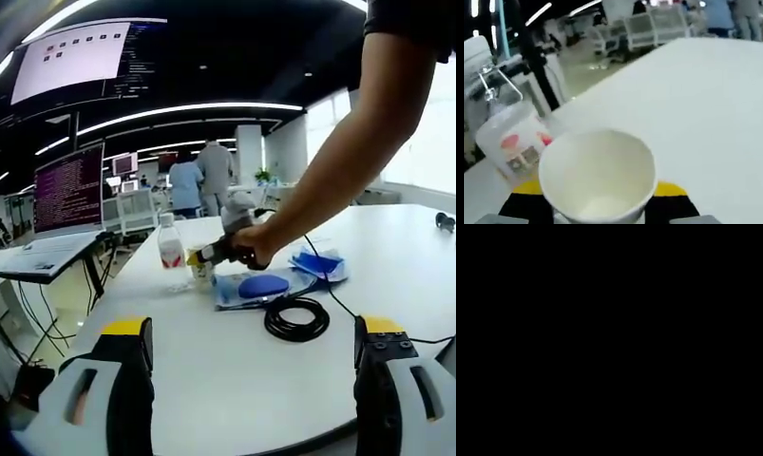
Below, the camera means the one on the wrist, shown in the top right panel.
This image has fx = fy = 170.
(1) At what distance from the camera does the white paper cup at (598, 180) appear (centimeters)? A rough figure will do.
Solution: 12 cm
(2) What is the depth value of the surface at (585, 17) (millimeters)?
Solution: 4376 mm
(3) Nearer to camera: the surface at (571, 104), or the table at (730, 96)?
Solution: the table at (730, 96)
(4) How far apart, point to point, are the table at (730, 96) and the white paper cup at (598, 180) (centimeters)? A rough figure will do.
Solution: 26 cm
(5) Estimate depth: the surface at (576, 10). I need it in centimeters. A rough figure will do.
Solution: 427 cm
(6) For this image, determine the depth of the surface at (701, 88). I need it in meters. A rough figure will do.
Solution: 0.29 m
